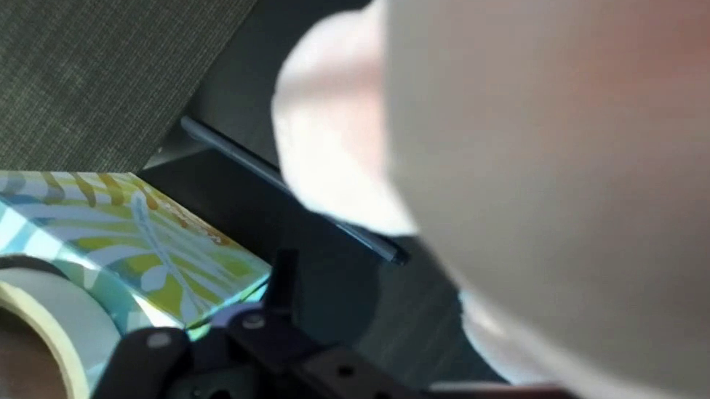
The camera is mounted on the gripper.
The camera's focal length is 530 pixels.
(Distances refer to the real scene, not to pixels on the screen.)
[request] Pixel (129, 82) to pixel (324, 235), how far?
[reply] around 93.8 cm
[request] So how far away from us is pixel (385, 341) in this picture?
[reply] around 32.0 cm
[request] Does the camera see pixel (198, 53) from a shorter distance than pixel (324, 235)?
[reply] no
[request] I want the one farther from the camera, pixel (75, 64) or pixel (311, 368).
[reply] pixel (75, 64)
[request] Pixel (311, 368) from pixel (260, 344), distance?
[reply] around 1.9 cm
[request] What depth does the camera see pixel (129, 82) at?
[reply] around 110.4 cm
[request] Depth reading at pixel (260, 344)?
[reply] around 10.6 cm
